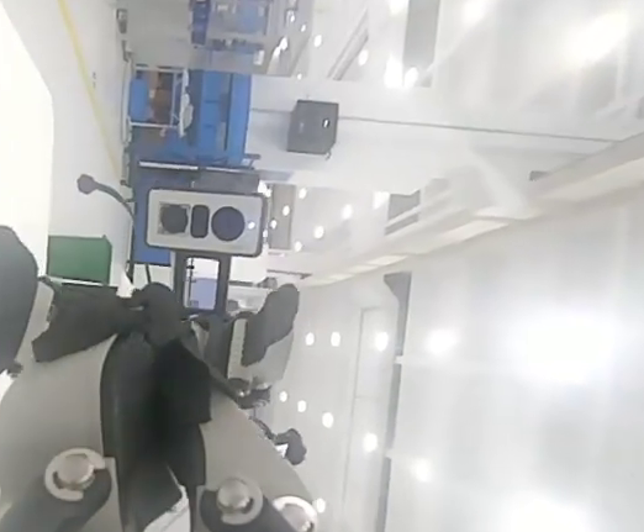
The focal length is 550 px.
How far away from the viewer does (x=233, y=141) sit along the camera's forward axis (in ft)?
17.892

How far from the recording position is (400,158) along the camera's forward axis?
5721 mm

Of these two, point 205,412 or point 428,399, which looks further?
point 428,399

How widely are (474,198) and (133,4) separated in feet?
11.303

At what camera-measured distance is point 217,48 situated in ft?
16.681

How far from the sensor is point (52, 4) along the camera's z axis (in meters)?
2.882

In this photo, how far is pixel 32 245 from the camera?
0.679 meters

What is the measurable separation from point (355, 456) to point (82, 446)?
667.2 centimetres

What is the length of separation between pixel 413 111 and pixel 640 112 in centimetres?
156.7

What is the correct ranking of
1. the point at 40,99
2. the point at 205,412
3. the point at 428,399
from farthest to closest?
the point at 428,399 → the point at 40,99 → the point at 205,412

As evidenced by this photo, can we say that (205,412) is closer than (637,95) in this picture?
Yes

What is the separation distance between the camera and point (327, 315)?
6.987 meters

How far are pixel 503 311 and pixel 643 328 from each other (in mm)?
1123

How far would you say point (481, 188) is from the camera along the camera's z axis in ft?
18.920

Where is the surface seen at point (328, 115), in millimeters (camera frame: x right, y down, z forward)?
(-53, -1288, 5457)

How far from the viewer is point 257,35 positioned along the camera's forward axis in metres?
5.177

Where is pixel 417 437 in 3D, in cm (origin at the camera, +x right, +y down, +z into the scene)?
(92.0, 186.6, 609.5)

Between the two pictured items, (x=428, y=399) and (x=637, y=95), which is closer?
(x=637, y=95)

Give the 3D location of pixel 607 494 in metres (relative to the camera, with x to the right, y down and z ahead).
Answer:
(2.021, 1.772, 4.645)

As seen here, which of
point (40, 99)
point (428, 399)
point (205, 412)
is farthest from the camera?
point (428, 399)

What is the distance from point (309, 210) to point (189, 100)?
2.200 m

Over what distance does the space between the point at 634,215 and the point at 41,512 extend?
5.561 m

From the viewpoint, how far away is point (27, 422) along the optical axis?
0.324ft
